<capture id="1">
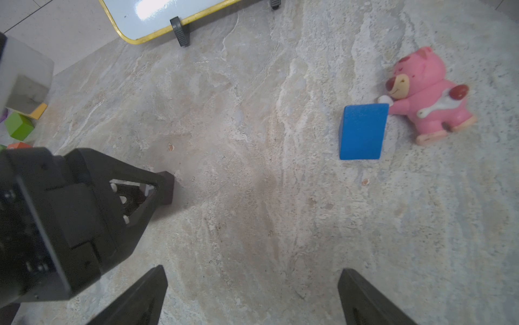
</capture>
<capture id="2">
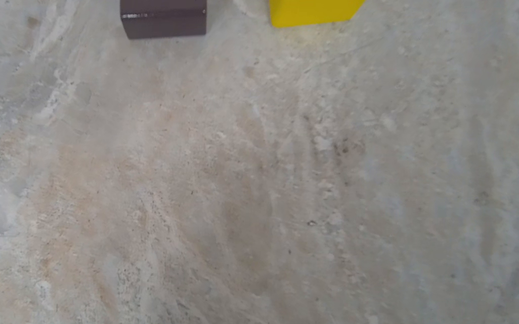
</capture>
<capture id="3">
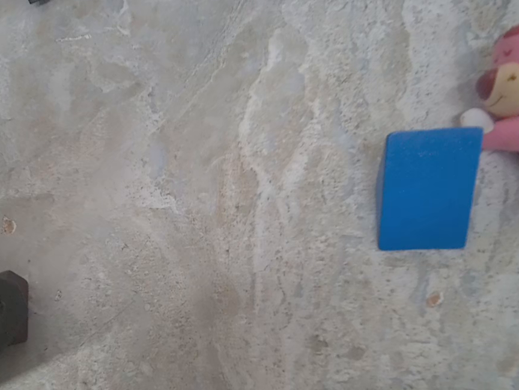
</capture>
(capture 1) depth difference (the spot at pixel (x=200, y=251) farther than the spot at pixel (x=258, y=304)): 0.03 m
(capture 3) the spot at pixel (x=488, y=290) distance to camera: 0.16 m
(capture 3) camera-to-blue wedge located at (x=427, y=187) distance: 0.16 m
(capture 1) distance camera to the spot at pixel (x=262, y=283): 0.14 m
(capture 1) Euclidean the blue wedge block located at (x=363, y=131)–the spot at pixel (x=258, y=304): 0.15 m
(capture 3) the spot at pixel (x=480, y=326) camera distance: 0.15 m
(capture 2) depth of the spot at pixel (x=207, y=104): 0.13 m
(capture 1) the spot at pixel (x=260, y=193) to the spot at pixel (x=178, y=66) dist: 0.23 m
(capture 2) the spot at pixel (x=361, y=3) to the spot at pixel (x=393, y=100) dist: 0.03 m
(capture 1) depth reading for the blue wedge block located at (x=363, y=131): 0.15 m
